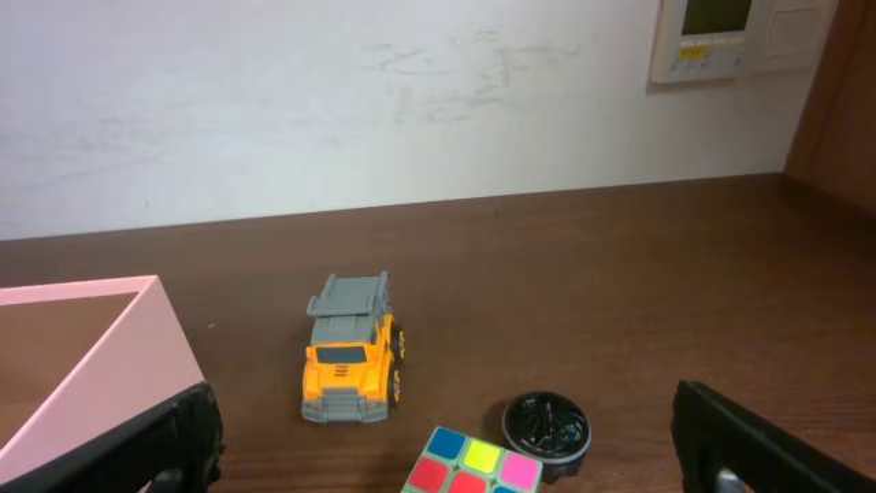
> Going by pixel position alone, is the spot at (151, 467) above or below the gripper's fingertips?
below
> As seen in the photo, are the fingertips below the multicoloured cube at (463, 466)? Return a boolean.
false
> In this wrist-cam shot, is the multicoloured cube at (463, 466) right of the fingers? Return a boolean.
true
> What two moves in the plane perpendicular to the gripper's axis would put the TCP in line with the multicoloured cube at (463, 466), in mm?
right 13 and down 111
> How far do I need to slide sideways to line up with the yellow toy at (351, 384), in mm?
left 53
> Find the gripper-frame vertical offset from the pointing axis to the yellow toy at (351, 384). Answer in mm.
down 124
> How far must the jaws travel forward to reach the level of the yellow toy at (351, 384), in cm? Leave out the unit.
14.6
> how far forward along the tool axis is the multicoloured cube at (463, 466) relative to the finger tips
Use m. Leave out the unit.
0.076
